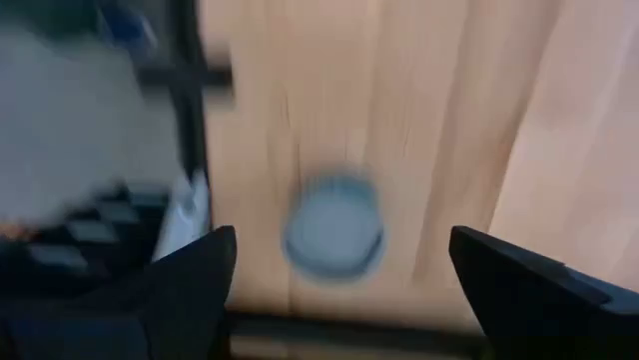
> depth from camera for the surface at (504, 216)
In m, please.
0.230
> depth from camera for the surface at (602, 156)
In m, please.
0.207
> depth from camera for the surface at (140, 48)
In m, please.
0.205
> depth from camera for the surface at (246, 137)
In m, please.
0.223
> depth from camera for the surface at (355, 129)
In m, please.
0.215
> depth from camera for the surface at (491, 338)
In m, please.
0.087
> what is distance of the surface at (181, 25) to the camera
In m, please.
0.199
